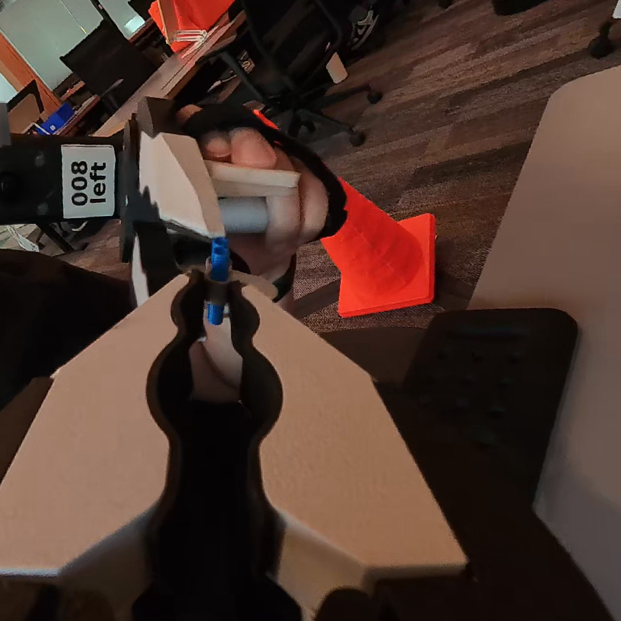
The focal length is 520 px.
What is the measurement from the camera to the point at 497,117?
2.026 m

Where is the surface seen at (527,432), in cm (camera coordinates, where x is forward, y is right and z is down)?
(32.3, 11.8, 7.0)

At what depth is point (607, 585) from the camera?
0.893ft

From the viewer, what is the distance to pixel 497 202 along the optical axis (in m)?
1.697

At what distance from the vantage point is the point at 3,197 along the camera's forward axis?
235 mm

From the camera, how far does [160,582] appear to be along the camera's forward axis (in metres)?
0.305

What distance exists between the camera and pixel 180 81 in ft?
7.310

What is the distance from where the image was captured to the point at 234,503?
1.187ft

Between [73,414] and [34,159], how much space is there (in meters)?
0.211

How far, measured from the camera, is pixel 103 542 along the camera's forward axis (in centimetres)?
6.2

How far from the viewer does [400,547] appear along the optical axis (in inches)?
2.71

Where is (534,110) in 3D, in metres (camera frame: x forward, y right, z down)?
(1.939, 0.719, -0.682)

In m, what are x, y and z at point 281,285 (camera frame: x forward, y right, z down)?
(0.328, -0.024, -0.016)
